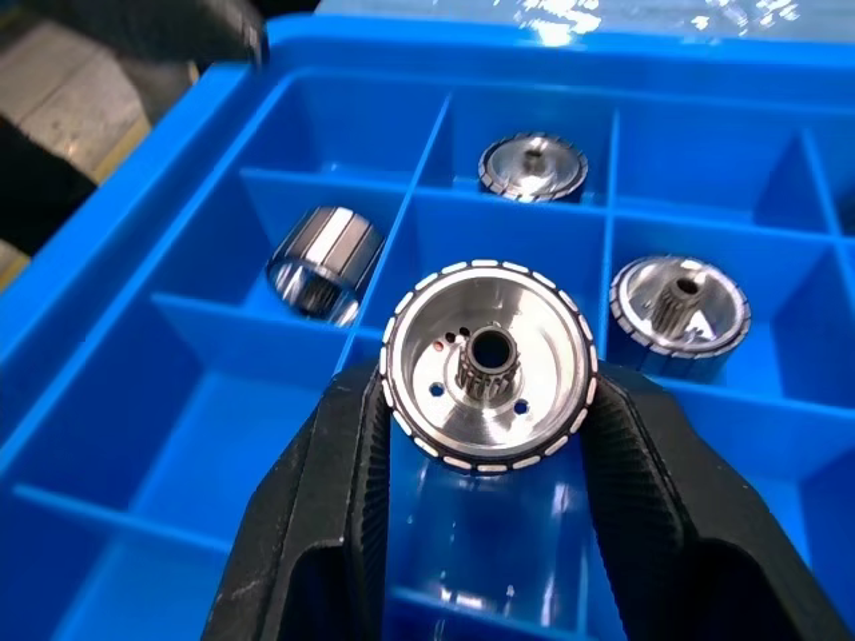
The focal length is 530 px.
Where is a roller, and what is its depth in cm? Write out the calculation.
Position in the image: (489, 365)
Edge pixels: (385, 392), (591, 340)
Size in pixels = √((591 − 385)² + (392 − 340)²) = 212 px
Physical size ≈ 3.7 cm
Distance from the camera = focal length × physical size ÷ size in pixels = 530 × 3.7 ÷ 212 = 9.2 cm
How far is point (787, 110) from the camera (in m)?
0.15
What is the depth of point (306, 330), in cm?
12.6
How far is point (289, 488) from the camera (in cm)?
6.7
